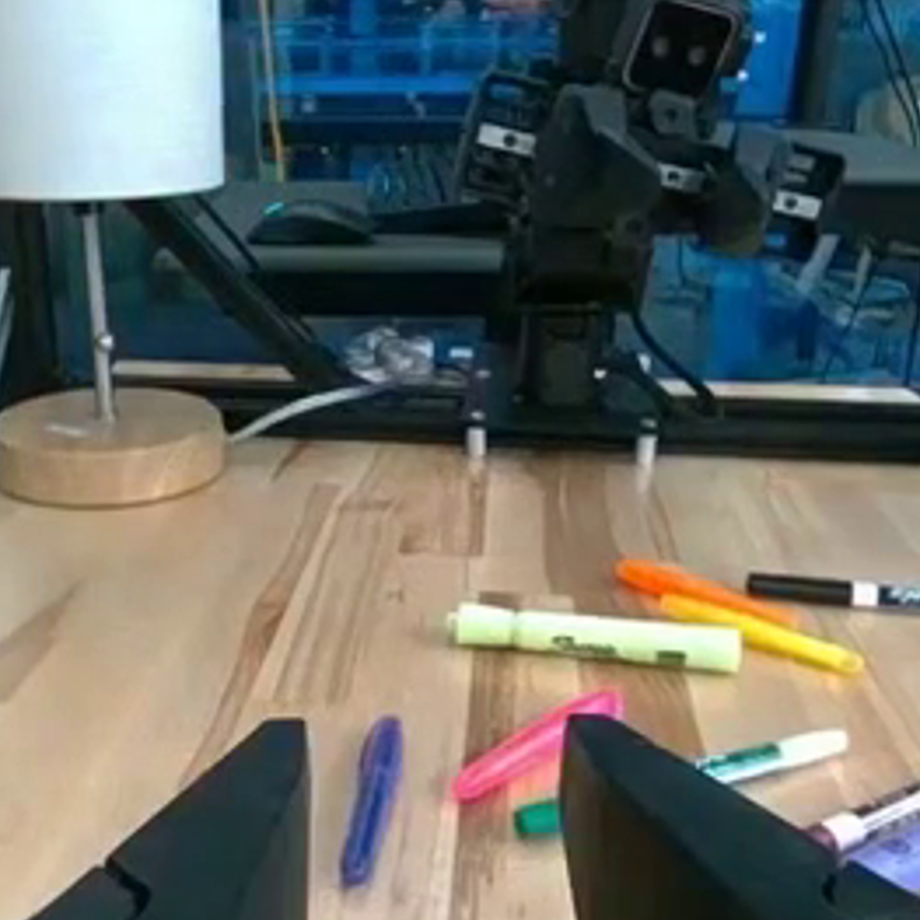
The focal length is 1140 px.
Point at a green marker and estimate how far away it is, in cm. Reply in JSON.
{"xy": [655, 641], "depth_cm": 47.1}
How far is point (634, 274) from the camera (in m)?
0.687
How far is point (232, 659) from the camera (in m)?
0.487
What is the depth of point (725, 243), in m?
0.515
